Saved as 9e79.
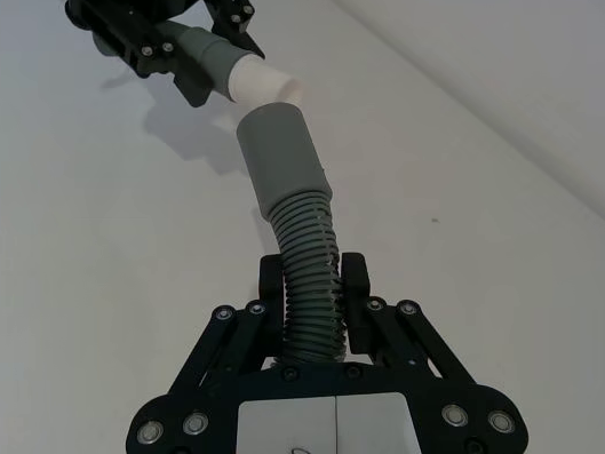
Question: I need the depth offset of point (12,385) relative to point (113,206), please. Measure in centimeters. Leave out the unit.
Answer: -8.5

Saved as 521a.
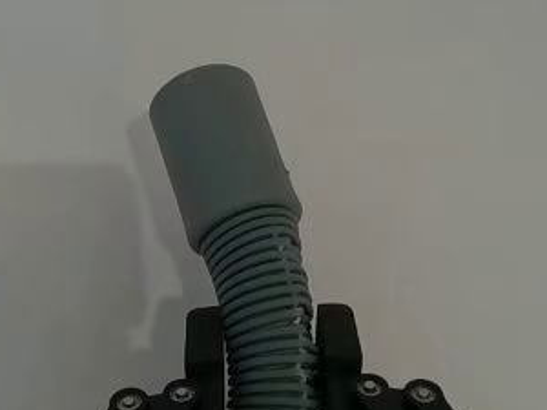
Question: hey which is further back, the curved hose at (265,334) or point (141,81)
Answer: point (141,81)

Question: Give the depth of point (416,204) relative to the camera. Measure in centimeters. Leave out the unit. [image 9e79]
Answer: 37.1

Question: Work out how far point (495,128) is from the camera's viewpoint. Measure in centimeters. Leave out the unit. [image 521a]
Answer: 25.0

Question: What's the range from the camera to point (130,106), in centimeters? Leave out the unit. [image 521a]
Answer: 22.9

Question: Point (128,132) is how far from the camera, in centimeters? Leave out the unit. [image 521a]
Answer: 22.5

